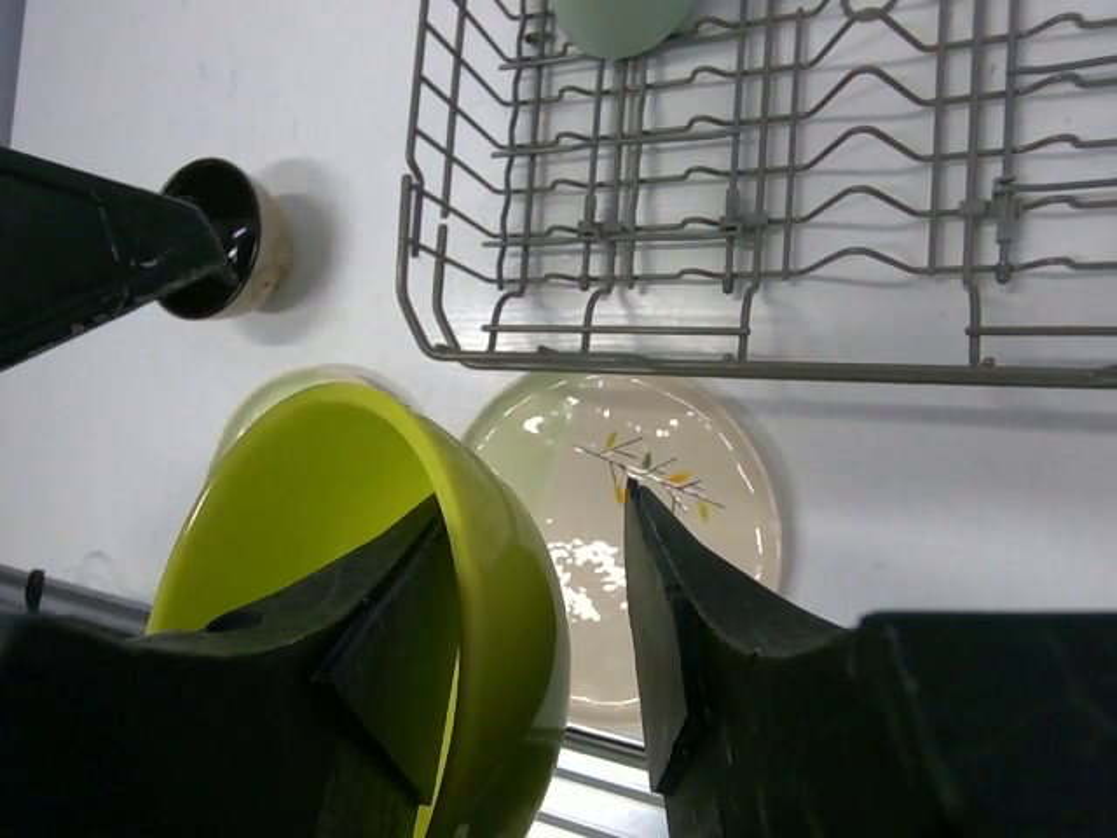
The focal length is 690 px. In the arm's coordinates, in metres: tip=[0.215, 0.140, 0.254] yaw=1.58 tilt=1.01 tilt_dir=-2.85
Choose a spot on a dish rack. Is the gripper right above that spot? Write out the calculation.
Dish rack: at (751, 364)
Going straight down, the gripper lands at: (547, 501)
Gap right in the image ≈ 0.014 m
Gap up in the image ≈ 0.053 m
Image right, in the arm's axes = (cos(yaw), sin(yaw)) = (cos(1.58), sin(1.58)) = (-0.009, 1.000)
Image up, in the arm's axes = (-sin(yaw), cos(yaw)) = (-1.000, -0.009)
Move = gap right × image right + gap up × image up = 0.014 × (-0.009, 1.000) + 0.053 × (-1.000, -0.009) = (-0.053, 0.014) m
Target = tip + move = (0.215, 0.140) + (-0.053, 0.014) = (0.162, 0.154) m
Length of the move = √((-0.053)² + 0.014²) = 0.055 m
Lined up (within 0.02 m)? 0.055 ≥ 0.02, so no
